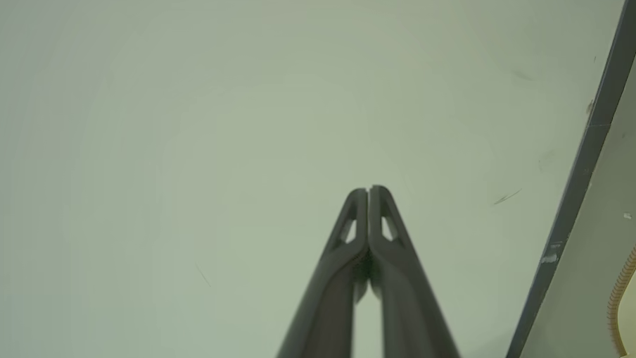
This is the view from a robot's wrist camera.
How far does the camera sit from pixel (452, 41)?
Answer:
About 50.4 centimetres.
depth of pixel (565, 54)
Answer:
About 51.7 centimetres.
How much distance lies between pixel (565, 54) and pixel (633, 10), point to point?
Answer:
About 10.4 centimetres.
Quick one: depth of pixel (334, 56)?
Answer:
About 50.6 centimetres.
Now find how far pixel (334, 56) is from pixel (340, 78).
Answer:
About 3.2 centimetres.
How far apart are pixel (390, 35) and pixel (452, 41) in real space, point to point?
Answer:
About 9.6 centimetres.
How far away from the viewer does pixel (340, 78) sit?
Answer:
About 52.0 centimetres.
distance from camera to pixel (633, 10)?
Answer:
About 46.3 centimetres.
